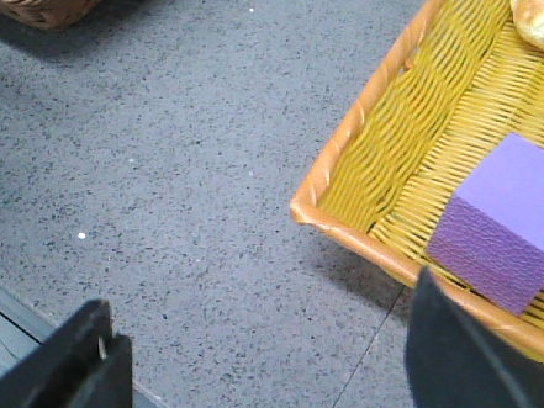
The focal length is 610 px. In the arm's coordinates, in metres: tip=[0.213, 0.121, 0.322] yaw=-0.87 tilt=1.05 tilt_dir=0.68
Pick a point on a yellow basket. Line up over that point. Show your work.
Yellow basket: at (355, 201)
Where the gripper would land: below the picture
Gap right in the picture ≈ 0.058 m
Gap up in the picture ≈ 0.158 m
Picture right, in the arm's axes = (cos(yaw), sin(yaw)) = (cos(-0.87), sin(-0.87)) = (0.645, -0.764)
Picture up, in the arm's axes = (-sin(yaw), cos(yaw)) = (0.764, 0.645)
Move = gap right * picture right + gap up * picture up = 0.058 * (0.645, -0.764) + 0.158 * (0.764, 0.645) = (0.158, 0.058) m
New position = tip + move = (0.213, 0.121) + (0.158, 0.058) = (0.371, 0.179) m
Length of the move = sqrt(0.158^2 + 0.058^2) = 0.168 m
Lined up already (within 0.02 m)? 0.168 >= 0.02, so no
